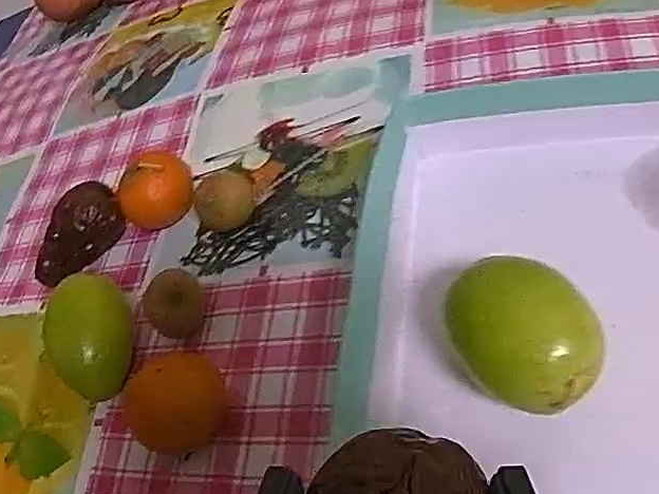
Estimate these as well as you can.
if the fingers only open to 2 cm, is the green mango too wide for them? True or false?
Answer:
true
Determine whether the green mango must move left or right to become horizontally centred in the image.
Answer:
left
